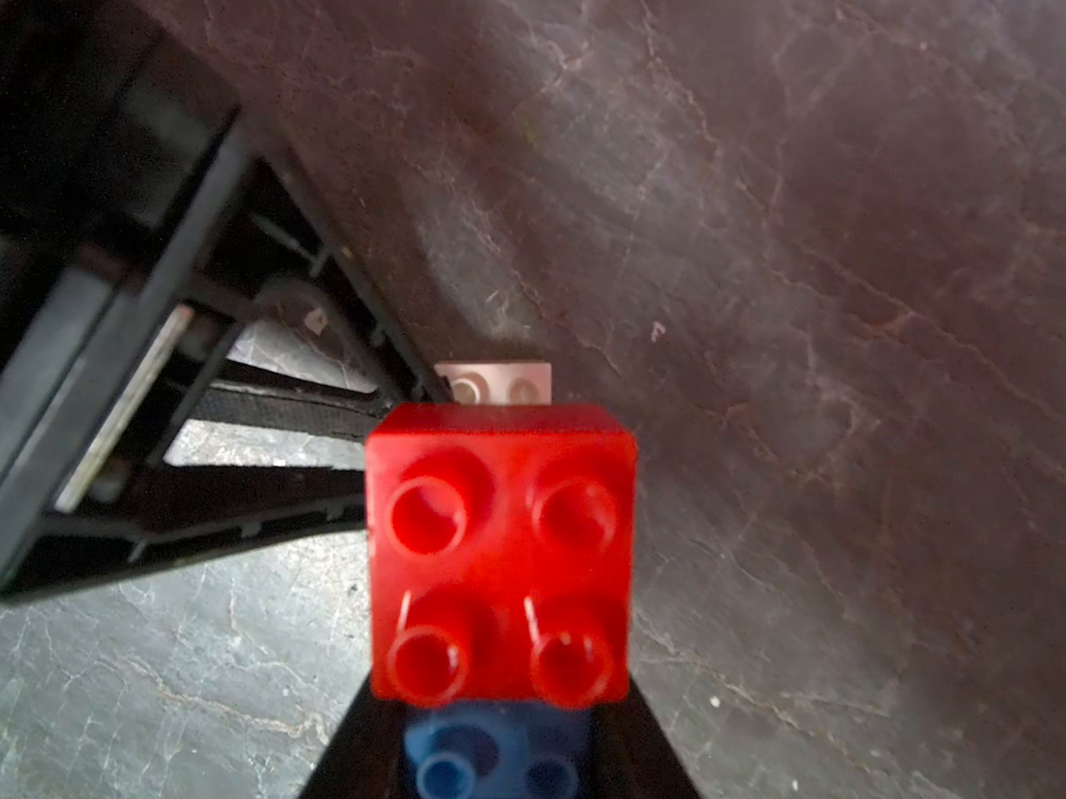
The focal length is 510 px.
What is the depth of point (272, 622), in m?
0.16
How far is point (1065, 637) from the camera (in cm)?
16.5
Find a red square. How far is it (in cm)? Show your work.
Location: (502, 491)
Endpoints: (370, 555), (631, 556)
Span in the image = √((631 − 370)² + (556 − 555)²) = 261 px
True span ≈ 3.1 cm
Depth = focal length × true span ÷ span in the image = 510 × 3.1 ÷ 261 = 6.1 cm
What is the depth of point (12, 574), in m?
0.06
